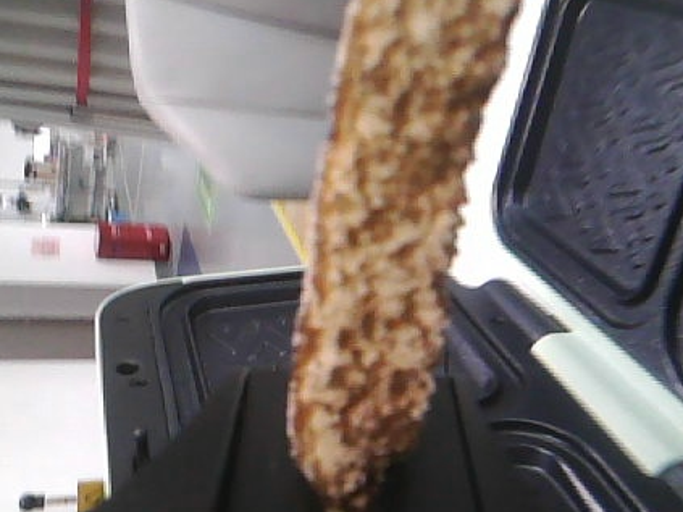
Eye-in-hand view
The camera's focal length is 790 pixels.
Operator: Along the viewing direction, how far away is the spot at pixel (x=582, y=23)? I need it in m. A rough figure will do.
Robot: 0.33 meters
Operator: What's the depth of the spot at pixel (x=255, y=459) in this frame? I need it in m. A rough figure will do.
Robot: 0.09 meters
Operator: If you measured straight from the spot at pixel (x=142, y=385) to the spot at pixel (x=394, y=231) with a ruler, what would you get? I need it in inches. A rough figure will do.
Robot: 9 inches
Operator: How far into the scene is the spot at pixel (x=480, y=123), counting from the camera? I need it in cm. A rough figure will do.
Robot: 8 centimeters
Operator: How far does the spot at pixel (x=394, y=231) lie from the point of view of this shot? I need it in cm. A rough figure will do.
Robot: 8 centimeters
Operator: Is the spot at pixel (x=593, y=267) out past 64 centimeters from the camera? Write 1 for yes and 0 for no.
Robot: 0
